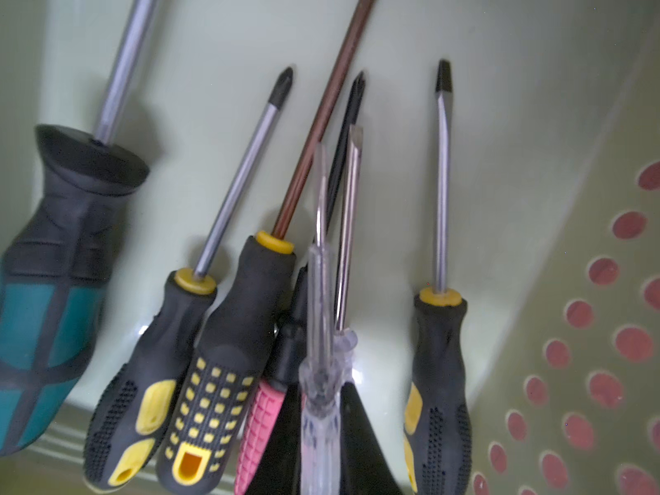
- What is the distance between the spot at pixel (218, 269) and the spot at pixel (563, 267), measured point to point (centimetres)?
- Straight line: 13.0 centimetres.
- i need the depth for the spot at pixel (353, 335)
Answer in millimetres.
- 113 millimetres.
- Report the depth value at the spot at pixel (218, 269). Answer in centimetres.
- Around 10.7 centimetres.
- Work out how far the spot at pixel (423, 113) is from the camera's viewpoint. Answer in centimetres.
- It's about 9.7 centimetres away.
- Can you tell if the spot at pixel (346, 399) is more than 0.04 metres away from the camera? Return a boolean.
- True
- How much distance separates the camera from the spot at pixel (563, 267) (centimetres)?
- Looks like 10.4 centimetres.
